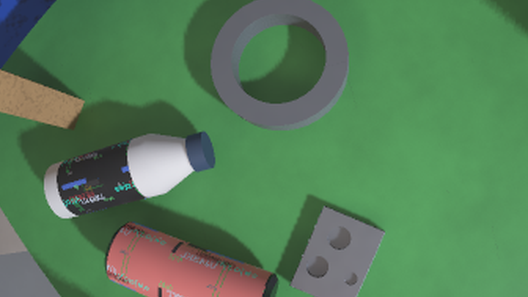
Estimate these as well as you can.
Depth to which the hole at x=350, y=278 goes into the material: 0.003 metres
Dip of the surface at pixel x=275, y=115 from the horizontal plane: 0°
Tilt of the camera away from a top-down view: 13°
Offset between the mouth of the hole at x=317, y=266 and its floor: 0.008 metres
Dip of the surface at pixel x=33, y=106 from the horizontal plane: 90°
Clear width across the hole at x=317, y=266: 0.018 metres
